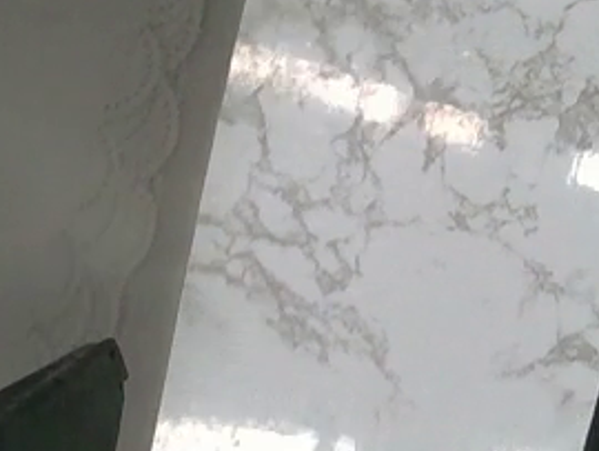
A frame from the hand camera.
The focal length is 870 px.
The spot at (209, 321) and the spot at (591, 161): which of them is farther from the lens? Answer in a sentence.
It's the spot at (591, 161).
how far away is the spot at (211, 294) from the camera in this shot
Report lengths in m. Answer in a sentence.
It's roughly 0.306 m from the lens.
Give me the depth of the spot at (333, 136). Report lengths in m. Tell me briefly.
Depth: 0.315 m.
Depth-wise, the spot at (211, 214) or the spot at (36, 398): which comes first? Answer in a sentence.
The spot at (36, 398) is closer.
I'd like the distance from the camera to the spot at (455, 185). Report lengths in m. Tell me briefly.
Close to 0.335 m.
How far off is the spot at (455, 185) from the spot at (591, 161), in m? Tell me briefly.
About 0.066 m.
what's the real distance the spot at (333, 136) to the spot at (211, 214)
Report lengths in m. Tell me briefly.
Straight line: 0.052 m.
